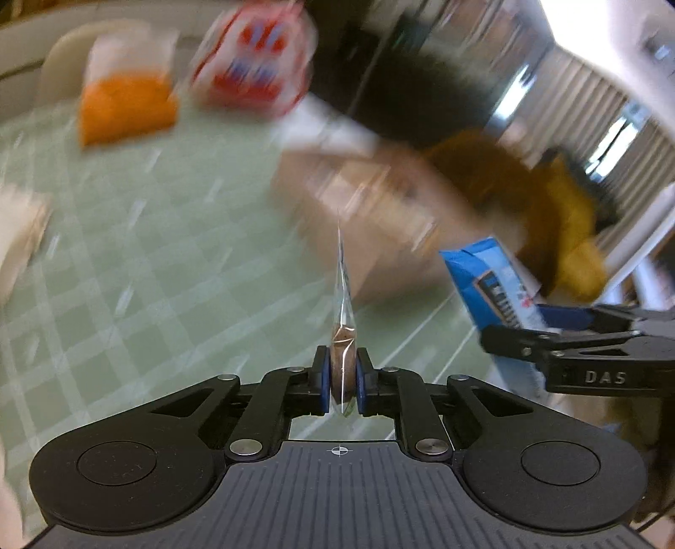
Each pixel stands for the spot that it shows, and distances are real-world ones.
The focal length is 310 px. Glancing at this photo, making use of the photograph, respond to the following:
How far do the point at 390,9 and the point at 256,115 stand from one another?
84.07 inches

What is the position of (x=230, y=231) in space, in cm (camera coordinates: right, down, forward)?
(-11.1, -5.0, 31.3)

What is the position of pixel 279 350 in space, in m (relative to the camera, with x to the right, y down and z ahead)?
(-0.048, 0.058, 0.250)

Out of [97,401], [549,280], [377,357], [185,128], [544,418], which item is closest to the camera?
[544,418]

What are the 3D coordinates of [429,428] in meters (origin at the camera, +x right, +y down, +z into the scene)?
(0.021, 0.035, 0.067)

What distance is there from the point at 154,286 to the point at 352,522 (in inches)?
10.15

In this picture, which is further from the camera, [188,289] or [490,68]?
[490,68]

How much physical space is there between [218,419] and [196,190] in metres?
0.321

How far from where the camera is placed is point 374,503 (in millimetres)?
45

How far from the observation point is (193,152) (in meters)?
0.376

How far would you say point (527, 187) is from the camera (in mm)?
680

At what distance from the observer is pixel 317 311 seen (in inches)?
11.40

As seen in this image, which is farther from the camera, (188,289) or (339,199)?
(339,199)

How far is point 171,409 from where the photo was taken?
74mm

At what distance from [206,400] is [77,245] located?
26.9 cm

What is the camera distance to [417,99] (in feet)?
6.259

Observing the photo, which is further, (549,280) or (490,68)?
(490,68)

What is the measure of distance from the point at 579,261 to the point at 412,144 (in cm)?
143.9

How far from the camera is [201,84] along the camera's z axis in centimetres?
43.1

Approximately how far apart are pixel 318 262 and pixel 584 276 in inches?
80.25

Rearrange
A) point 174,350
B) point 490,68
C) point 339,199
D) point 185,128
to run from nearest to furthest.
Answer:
point 174,350, point 339,199, point 185,128, point 490,68

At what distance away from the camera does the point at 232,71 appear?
1.405 ft

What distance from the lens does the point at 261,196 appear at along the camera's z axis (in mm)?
367
